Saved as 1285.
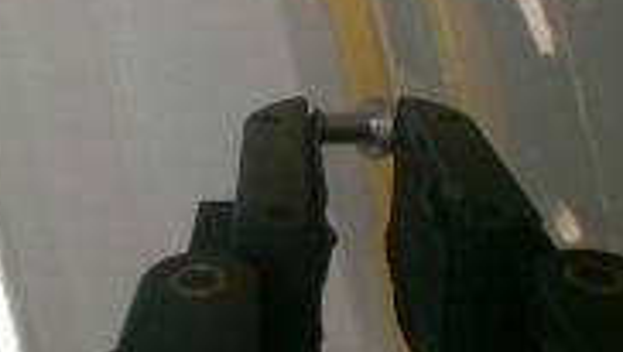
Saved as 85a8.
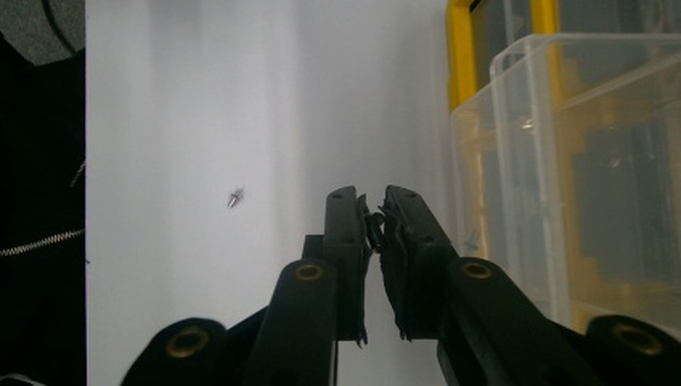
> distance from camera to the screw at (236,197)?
Around 11.6 inches.
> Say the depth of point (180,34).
Around 11.7 inches.
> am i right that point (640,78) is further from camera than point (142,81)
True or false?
False.
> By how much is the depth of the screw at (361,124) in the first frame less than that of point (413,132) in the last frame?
7.3 inches.
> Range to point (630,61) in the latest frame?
Around 5.8 inches.
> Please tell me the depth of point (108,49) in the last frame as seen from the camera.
Around 11.3 inches.
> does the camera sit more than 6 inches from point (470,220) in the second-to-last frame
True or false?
False.
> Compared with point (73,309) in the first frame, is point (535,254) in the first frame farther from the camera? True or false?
False.
